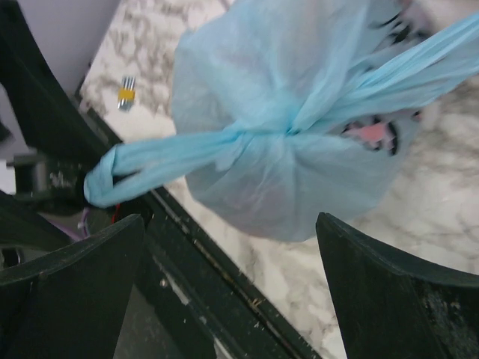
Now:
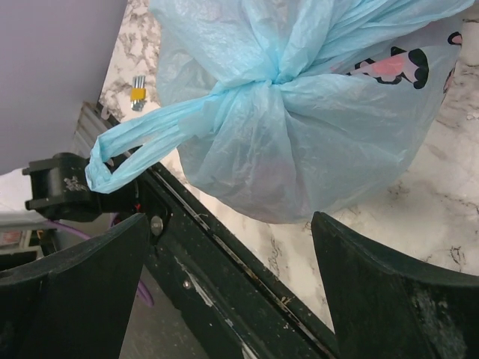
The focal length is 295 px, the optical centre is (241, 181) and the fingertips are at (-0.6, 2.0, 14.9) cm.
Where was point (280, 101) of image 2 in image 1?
[292, 152]
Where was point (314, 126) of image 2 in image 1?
[315, 174]
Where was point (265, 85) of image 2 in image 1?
[281, 138]
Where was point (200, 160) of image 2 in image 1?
[208, 181]
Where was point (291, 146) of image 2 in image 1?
[295, 188]
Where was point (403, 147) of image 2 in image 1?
[376, 197]
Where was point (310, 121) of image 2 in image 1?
[312, 170]
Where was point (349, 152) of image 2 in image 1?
[338, 198]
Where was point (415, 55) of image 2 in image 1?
[392, 128]
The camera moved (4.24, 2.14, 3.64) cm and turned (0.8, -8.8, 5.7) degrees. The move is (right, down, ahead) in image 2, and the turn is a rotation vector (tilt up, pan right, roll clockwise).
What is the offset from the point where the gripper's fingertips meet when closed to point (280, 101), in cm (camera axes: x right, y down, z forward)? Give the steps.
Match in image 1: (292, 152)
Lens distortion: small
With the camera's turn undone = (292, 152) rotated by (-0.8, 8.8, -5.7) degrees = (337, 148)
Shift in x = 337 - 280 = 57 px
Pixels from centre = 337 - 241 = 96 px
Depth = (focal length · move right - pixels from centre · move ahead) / shift = (295 · 4.24 - 96 · 3.64) / 57 = (1250.8 - 349.44) / 57 = 901.36 / 57 = 15.8 cm
Right of the camera = (x - centre x) · depth / focal length = (280 - 241) · 15.8 / 295 = 2.1 cm
Down from the camera = (y - centre y) · depth / focal length = (101 - 181) · 15.8 / 295 = -4.3 cm
From the fingertips = (right, down, depth) - fingertips = (2.1, -4.3, 15.8) - (-0.6, 2.0, 14.9) = (2.7, -6.3, 0.9) cm
Would closing now pinch that exact spot? no
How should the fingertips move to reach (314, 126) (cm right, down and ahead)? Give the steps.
Match in image 1: (315, 174)
Lens distortion: small
With the camera's turn undone = (315, 174) rotated by (-0.8, 8.8, -5.7) degrees = (364, 168)
Shift in x = 364 - 314 = 50 px
Pixels from centre = 364 - 241 = 123 px
Depth = (focal length · move right - pixels from centre · move ahead) / shift = (295 · 4.24 - 123 · 3.64) / 50 = (1250.8 - 447.72) / 50 = 803.08 / 50 = 16.1 cm
Right of the camera = (x - centre x) · depth / focal length = (314 - 241) · 16.1 / 295 = 4.0 cm
Down from the camera = (y - centre y) · depth / focal length = (126 - 181) · 16.1 / 295 = -3.0 cm
From the fingertips = (right, down, depth) - fingertips = (4.0, -3.0, 16.1) - (-0.6, 2.0, 14.9) = (4.6, -5.0, 1.2) cm
Would closing now pinch that exact spot? no
